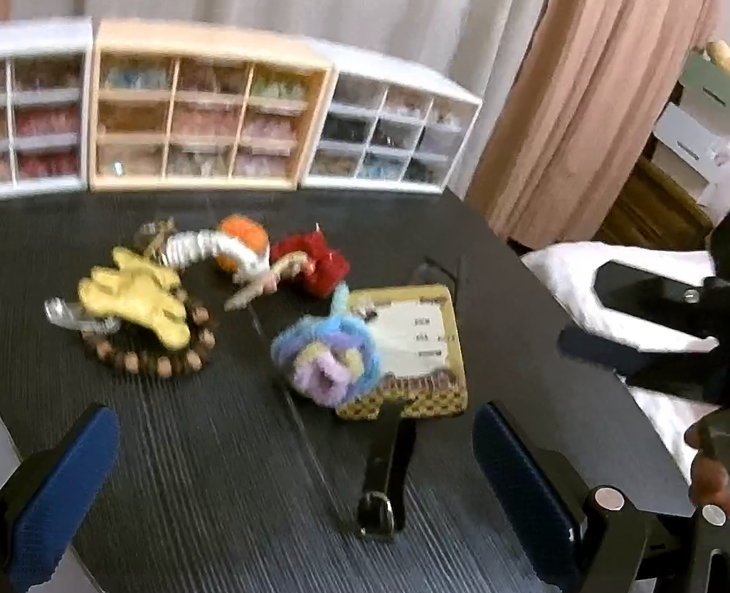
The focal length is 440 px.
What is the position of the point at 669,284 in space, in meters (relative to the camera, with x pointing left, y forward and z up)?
(-0.114, 0.133, 0.003)

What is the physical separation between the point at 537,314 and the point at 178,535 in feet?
1.071

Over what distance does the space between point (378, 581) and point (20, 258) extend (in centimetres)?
27.1

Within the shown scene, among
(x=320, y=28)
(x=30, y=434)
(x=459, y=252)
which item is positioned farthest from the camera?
(x=320, y=28)

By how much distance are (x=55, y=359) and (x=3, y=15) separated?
2.184 ft

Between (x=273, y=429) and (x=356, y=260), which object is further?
(x=356, y=260)

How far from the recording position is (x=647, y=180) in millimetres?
1628

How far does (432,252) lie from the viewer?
0.379 metres

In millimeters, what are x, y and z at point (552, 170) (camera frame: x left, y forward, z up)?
(-652, 1357, 417)

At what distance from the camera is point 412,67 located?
42.6 cm

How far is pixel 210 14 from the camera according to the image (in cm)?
64.6

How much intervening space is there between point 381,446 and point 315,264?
0.122 metres

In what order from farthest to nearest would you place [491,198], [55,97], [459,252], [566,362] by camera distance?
[491,198] → [459,252] → [566,362] → [55,97]

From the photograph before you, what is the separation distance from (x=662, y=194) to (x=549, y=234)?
0.633m

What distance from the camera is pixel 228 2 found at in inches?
25.14

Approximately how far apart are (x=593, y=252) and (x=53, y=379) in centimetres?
71.4

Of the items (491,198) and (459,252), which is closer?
(459,252)

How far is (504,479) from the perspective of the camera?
9.4 cm

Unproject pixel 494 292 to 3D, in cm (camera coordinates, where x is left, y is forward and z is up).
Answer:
(-11.3, 36.9, 0.3)

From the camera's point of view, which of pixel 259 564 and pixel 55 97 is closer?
pixel 259 564

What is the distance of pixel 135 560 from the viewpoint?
0.131 meters

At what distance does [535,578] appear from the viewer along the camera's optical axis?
184 millimetres

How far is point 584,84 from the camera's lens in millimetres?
1090
